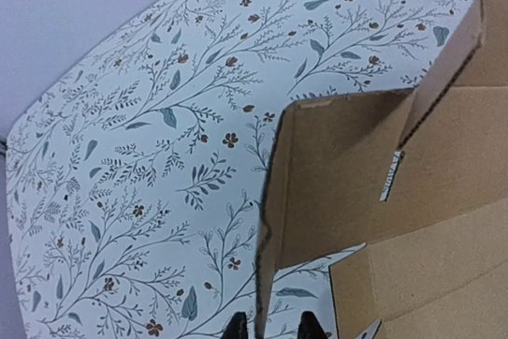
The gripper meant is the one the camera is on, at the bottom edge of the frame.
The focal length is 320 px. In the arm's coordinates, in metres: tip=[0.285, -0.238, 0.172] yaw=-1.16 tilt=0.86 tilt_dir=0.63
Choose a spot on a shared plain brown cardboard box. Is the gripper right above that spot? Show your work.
Shared plain brown cardboard box: at (472, 297)
Spot straight below the gripper: (323, 303)
Offset right in the image ≈ 0.115 m
Offset up in the image ≈ -0.006 m
Image right, in the arm's axes = (cos(yaw), sin(yaw)) = (cos(-1.16), sin(-1.16)) = (0.399, -0.917)
Image up, in the arm's axes = (-sin(yaw), cos(yaw)) = (0.917, 0.399)
Move = offset right × image right + offset up × image up = 0.115 × (0.399, -0.917) + (-0.006) × (0.917, 0.399) = (0.040, -0.108) m
New position = tip + move = (0.285, -0.238) + (0.040, -0.108) = (0.325, -0.346) m
Length of the move = √(0.040² + (-0.108)²) = 0.115 m
Lined up (within 0.02 m)? 0.115 ≥ 0.02, so no
